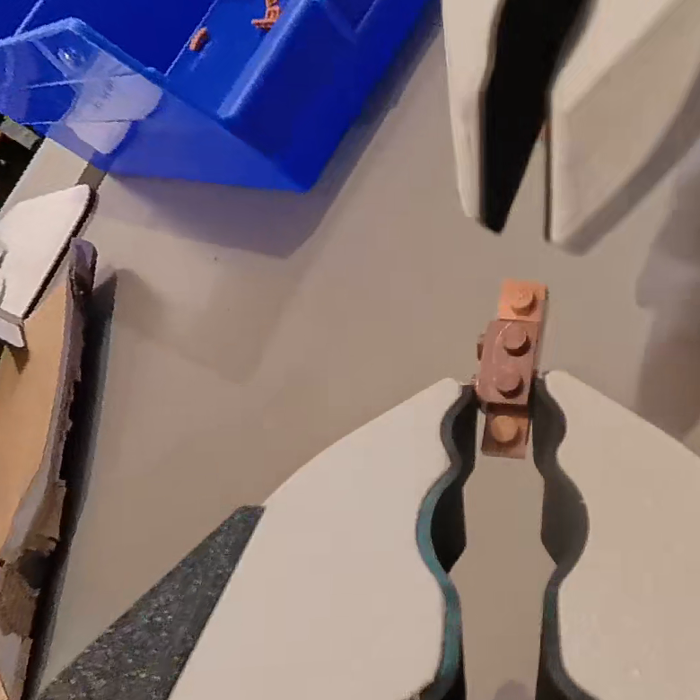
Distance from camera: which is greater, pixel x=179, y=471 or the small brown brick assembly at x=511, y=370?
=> pixel x=179, y=471
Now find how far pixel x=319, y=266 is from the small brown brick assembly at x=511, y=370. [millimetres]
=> 187 millimetres
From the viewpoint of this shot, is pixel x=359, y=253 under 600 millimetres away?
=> yes
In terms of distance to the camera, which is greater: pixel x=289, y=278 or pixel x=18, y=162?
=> pixel x=18, y=162
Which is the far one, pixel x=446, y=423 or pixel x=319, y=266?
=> pixel x=319, y=266
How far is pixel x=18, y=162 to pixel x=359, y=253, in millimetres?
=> 2027 millimetres
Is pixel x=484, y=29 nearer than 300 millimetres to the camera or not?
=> yes
